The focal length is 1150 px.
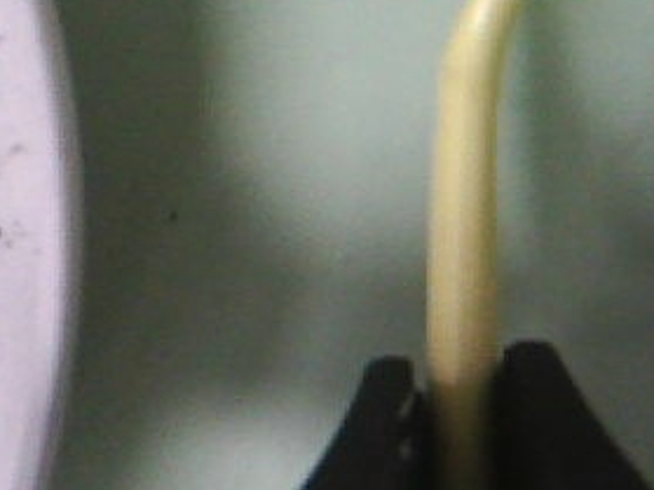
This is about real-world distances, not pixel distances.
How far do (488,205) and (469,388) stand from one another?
0.020 metres

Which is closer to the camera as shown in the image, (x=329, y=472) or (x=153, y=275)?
(x=329, y=472)

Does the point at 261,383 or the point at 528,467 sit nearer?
the point at 528,467

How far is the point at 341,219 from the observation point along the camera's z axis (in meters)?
0.138

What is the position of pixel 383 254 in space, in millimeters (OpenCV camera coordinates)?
(7, 1, 137)

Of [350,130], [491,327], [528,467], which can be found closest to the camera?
[528,467]

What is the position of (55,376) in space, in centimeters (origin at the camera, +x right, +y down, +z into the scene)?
(-2.9, 1.4, 13.3)

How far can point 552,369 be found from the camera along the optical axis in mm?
108

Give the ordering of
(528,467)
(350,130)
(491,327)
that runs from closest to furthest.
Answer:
(528,467) → (491,327) → (350,130)

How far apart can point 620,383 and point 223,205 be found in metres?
0.051

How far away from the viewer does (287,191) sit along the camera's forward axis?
0.140m

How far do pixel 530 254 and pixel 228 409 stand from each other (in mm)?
42

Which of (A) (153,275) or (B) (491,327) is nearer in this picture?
(B) (491,327)

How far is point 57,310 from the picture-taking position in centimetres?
13.1

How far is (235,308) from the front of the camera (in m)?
0.144

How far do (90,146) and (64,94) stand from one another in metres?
0.016

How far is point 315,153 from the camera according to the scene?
138mm

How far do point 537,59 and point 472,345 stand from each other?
0.036 m

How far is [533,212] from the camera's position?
131 millimetres

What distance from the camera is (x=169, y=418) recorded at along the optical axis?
149 mm

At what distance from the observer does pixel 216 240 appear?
143 millimetres

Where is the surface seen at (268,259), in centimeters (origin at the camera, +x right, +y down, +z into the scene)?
(-0.7, 0.2, 14.2)
